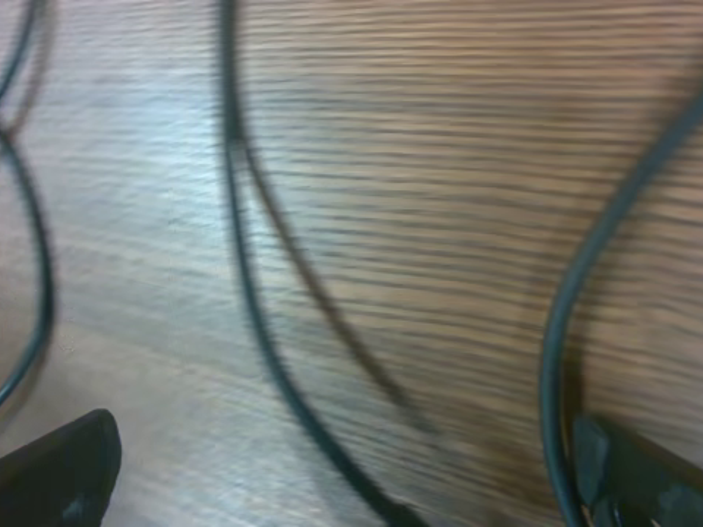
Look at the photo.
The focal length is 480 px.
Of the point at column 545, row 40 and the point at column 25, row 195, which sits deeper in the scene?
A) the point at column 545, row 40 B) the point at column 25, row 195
B

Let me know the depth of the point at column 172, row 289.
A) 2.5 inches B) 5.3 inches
B

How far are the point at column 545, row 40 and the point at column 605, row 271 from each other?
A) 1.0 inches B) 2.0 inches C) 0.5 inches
B

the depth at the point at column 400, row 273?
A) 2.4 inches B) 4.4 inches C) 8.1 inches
B

